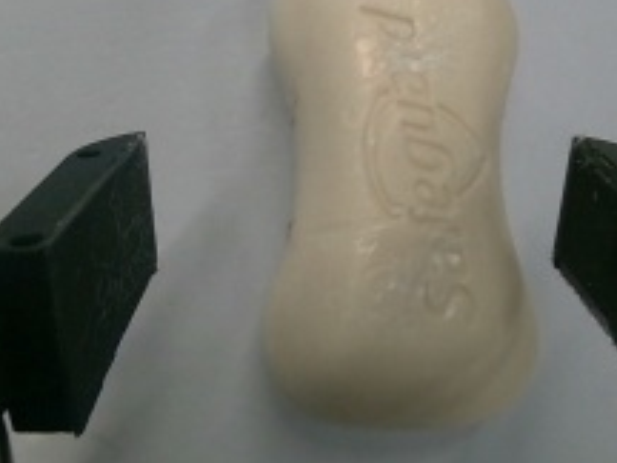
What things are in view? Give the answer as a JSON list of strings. ["cream-coloured bar of soap", "two black gripper fingers", "plain pale grey surface"]
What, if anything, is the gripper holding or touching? Nothing
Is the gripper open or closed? The gripper is open.
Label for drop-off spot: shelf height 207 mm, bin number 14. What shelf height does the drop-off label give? The label gives a shelf height of 207 mm.
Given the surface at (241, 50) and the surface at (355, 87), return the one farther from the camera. The surface at (241, 50)
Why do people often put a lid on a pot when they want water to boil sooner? The lid keeps heat and steam in, so the water warms up faster.
